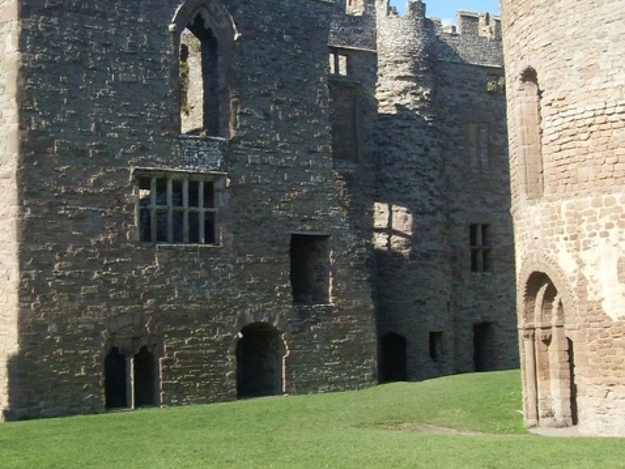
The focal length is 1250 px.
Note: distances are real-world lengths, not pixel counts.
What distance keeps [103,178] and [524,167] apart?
28.9 feet

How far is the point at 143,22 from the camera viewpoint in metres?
24.6

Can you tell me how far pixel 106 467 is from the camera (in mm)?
14666

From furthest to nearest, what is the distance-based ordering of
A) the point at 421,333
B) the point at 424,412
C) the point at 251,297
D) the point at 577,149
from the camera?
the point at 421,333, the point at 251,297, the point at 424,412, the point at 577,149

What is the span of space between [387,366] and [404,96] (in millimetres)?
7214

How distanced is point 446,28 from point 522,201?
18.1m

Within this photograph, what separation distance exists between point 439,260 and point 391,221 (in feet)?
5.65

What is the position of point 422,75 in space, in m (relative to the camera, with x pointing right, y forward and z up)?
(2.98, 33.52, 4.30)

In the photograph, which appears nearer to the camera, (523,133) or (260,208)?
(523,133)

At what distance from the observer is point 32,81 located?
22950mm

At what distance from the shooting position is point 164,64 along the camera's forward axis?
976 inches

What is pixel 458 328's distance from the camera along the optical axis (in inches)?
1364

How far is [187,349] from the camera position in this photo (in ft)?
81.1

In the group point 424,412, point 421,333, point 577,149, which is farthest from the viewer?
point 421,333

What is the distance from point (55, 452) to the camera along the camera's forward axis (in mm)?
16107

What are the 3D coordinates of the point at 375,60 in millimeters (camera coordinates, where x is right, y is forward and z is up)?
(1713, 33664, 4702)

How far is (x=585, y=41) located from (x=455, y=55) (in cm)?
1868

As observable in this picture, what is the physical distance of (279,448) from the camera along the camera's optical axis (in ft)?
52.5

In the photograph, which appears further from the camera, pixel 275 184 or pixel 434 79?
pixel 434 79

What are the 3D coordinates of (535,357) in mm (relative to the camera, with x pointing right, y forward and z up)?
(3328, 18594, -1836)

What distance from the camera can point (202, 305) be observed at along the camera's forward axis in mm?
24990

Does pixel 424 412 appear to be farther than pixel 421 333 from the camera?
No

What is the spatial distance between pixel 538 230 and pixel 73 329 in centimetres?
938
